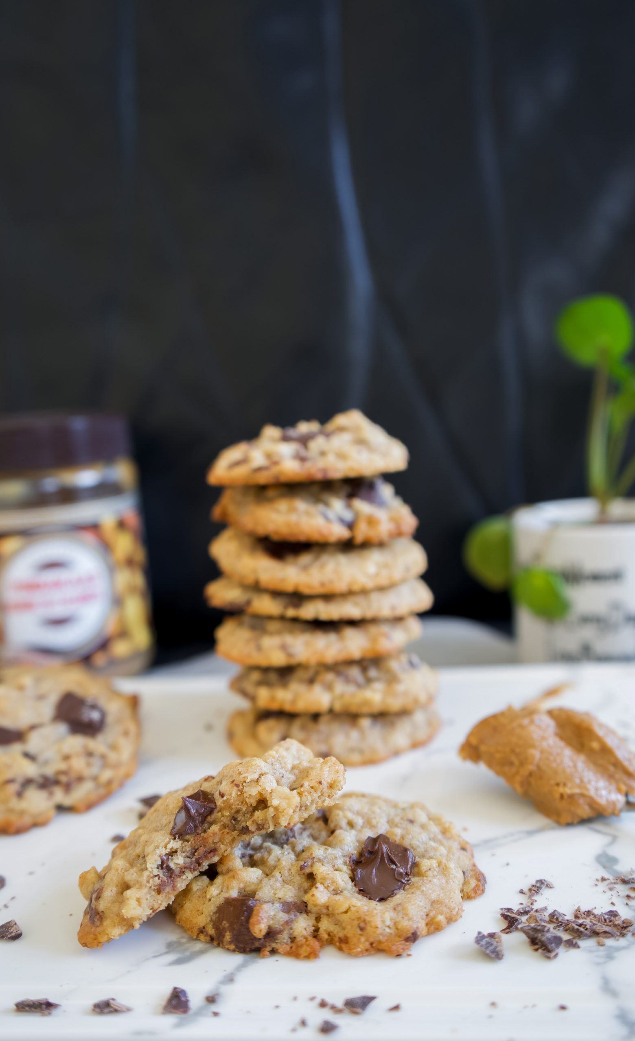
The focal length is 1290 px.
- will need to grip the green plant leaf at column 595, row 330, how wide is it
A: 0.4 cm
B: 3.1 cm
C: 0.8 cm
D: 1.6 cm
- B
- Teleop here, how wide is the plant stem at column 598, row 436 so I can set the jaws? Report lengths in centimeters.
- 0.7 cm.
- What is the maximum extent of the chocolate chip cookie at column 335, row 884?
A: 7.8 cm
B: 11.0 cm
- A
